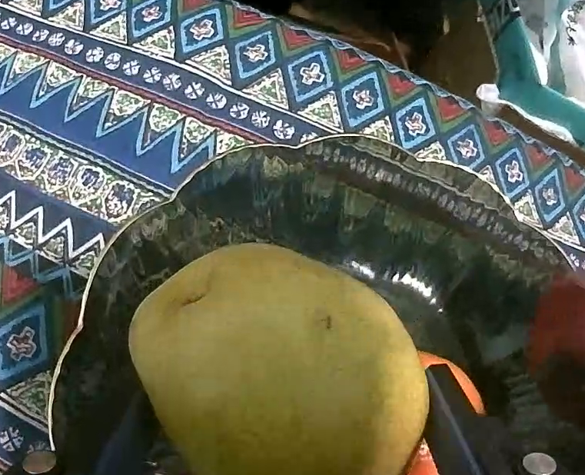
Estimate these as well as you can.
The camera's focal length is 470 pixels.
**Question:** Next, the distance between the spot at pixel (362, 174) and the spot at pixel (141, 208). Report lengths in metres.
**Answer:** Estimated: 0.110 m.

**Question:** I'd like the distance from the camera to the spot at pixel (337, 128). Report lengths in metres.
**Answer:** 0.271 m.

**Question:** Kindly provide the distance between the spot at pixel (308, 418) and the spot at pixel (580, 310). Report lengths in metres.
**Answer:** roughly 0.120 m

